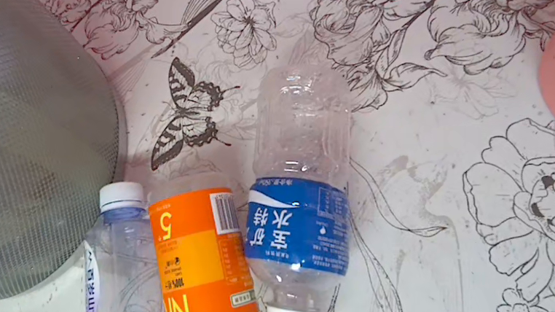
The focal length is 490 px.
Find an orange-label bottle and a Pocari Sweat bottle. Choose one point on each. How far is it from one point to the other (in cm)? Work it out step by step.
Orange-label bottle: at (205, 274), depth ≈ 29.9 cm
Pocari Sweat bottle: at (297, 213), depth ≈ 28.9 cm
Offset across the image ≈ 6.6 cm
Depth offset = 29.9 - 28.9 = 1.0 cm
Distance = sqrt(offset across the image^2 + depth offset^2) = sqrt(6.6^2 + 1.0^2) = 6.7 cm
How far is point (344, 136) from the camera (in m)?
0.360
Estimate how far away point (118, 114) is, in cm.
40.8
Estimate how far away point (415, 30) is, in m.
0.372
